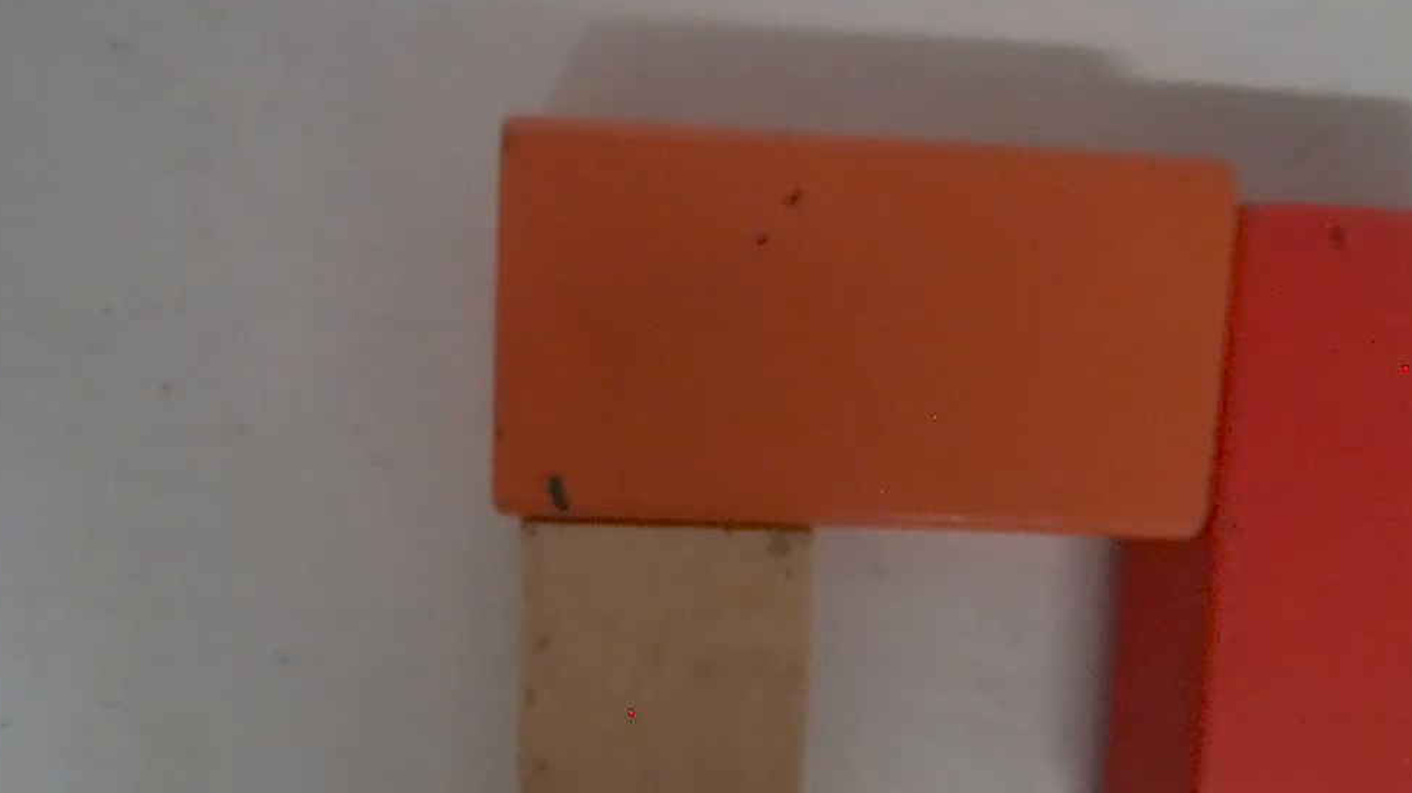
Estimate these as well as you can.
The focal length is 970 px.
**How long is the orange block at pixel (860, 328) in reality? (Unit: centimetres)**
I make the orange block at pixel (860, 328) about 5.9 centimetres.

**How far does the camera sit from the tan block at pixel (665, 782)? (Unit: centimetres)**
The tan block at pixel (665, 782) sits about 8.2 centimetres away.

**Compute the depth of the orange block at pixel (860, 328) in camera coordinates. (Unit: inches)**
Roughly 3.1 inches from the viewpoint.

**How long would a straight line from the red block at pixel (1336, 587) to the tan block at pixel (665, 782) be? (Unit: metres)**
I get 0.059 metres.

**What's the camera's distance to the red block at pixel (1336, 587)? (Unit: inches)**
It's about 3.2 inches away.

